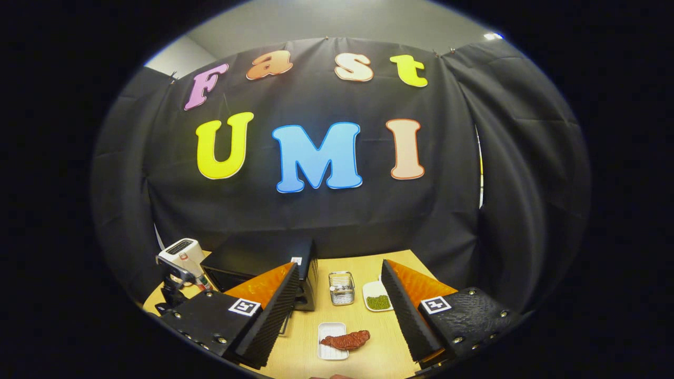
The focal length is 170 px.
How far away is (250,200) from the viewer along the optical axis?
65.3 cm

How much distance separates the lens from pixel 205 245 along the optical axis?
24.97 inches

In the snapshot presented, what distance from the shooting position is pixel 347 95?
24.18 inches

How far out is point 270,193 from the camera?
0.658m

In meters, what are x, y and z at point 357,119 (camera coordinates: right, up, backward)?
(0.082, 0.353, -0.638)

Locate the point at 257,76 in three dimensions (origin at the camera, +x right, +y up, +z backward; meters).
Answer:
(-0.380, 0.628, -0.537)

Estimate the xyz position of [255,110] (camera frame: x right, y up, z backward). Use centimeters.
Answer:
(-35.4, 40.5, -58.1)

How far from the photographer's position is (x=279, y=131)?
0.615 m

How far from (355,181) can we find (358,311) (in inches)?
21.38

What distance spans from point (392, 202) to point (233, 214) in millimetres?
712

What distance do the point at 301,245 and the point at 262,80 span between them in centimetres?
81.8

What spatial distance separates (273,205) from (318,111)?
1.577 ft

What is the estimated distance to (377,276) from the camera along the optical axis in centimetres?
56.0

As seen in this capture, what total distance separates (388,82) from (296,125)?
0.497 metres

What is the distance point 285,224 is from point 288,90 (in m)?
0.663

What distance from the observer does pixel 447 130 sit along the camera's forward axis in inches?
25.53

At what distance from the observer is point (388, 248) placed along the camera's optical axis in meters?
0.734

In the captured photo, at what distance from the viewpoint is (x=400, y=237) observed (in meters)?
0.728
